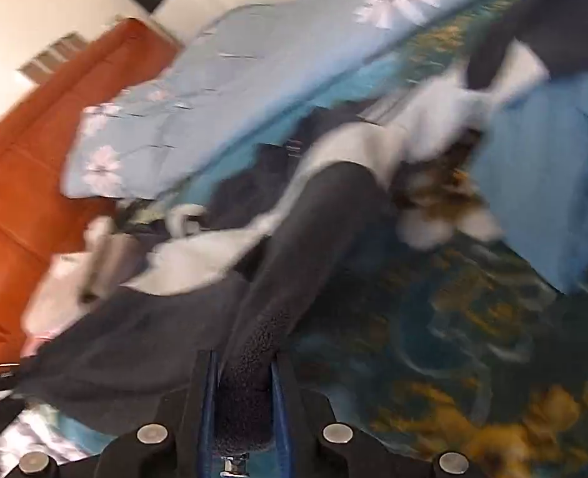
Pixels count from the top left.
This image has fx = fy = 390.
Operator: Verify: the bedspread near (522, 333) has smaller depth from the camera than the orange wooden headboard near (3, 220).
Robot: Yes
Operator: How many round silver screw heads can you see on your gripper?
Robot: I can see four round silver screw heads.
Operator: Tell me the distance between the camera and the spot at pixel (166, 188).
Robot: It's about 101.9 cm away.
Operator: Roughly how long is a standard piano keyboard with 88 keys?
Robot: A standard 88-key piano keyboard is about 1.2 metres long.
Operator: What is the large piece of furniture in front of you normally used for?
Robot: Sleeping or resting
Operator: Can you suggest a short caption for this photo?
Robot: Gripper handling clothing on a bed
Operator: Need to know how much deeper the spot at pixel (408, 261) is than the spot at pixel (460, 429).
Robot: That's about 10.2 cm.
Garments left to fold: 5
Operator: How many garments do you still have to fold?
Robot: 5 garments
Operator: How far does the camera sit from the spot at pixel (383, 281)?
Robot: The depth is 27.5 cm.
